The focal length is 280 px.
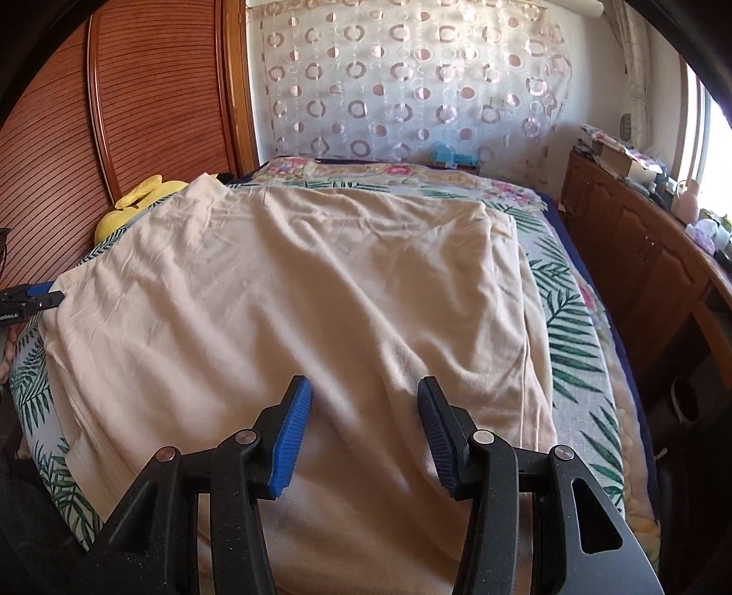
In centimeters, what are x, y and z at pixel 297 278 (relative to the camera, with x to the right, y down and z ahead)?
(-4.2, -2.0, 17.2)

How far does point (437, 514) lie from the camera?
0.084m

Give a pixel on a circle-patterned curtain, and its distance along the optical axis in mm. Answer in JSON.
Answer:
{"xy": [412, 92], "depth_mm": 1457}

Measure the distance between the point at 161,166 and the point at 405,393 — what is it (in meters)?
1.197

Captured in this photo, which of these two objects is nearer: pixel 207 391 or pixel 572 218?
pixel 207 391

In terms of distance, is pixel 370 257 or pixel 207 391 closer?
pixel 207 391

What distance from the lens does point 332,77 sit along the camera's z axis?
1472 millimetres

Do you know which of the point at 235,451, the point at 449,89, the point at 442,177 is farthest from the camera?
the point at 449,89

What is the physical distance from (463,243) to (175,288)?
0.661 ft

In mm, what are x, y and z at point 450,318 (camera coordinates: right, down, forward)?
(43, 4, 139)

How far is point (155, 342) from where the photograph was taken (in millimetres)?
141

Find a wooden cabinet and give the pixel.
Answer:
(641,256)

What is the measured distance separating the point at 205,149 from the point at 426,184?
1013 mm

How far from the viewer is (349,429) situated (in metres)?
0.108

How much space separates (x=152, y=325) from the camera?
15.0 cm

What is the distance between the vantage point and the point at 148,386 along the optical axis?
0.120 m

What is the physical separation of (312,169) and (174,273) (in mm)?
1308

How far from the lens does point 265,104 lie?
168.1 cm

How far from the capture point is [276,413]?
0.293ft
